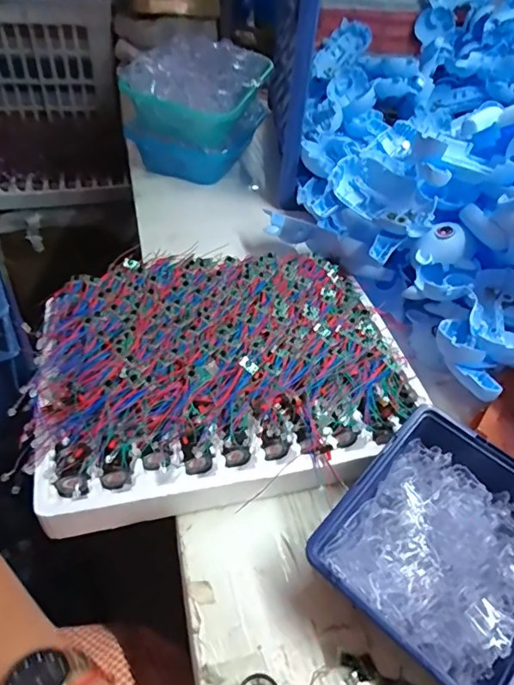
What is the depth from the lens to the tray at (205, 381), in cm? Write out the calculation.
Edge pixels: (32, 482), (431, 404)
Actual size across the line of sight: about 39.9 cm
Size in pixels = sqrt((431 - 32)^2 + (482 - 404)^2) = 407 px
Focal length: about 490 px
Distance = focal length * actual size / size in pixels = 490 * 39.9 / 407 = 48.0 cm
